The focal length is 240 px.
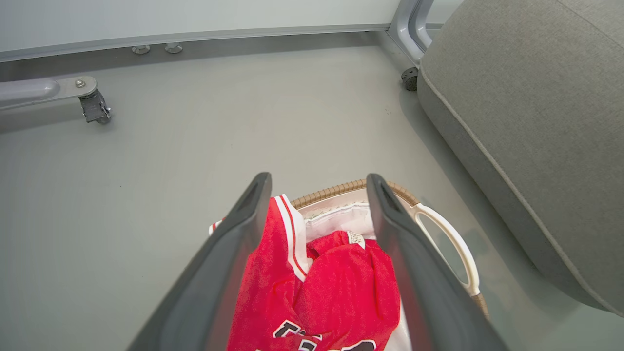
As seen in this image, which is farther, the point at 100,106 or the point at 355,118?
the point at 355,118

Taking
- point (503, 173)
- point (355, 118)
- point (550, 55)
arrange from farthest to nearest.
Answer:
1. point (355, 118)
2. point (503, 173)
3. point (550, 55)

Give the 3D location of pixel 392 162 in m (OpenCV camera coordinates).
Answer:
(0.176, -0.012, 0.520)

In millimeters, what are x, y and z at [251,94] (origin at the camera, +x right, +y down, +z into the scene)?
(-138, -167, 543)

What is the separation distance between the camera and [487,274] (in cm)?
43.2

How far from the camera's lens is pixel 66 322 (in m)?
0.293

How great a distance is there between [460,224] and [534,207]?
5.10 inches

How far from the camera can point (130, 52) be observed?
1.781 ft

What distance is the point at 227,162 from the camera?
0.450 metres

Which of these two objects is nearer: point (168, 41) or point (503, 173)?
point (503, 173)

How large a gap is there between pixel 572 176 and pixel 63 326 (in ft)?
2.372

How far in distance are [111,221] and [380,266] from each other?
417mm

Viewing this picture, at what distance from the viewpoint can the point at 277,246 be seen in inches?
9.61

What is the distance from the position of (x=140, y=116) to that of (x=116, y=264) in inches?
11.03

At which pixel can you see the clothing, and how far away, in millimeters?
(332,287), 298 millimeters

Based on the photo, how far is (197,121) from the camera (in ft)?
1.583

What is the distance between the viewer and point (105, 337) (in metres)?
0.295

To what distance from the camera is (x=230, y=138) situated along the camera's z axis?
47.6cm
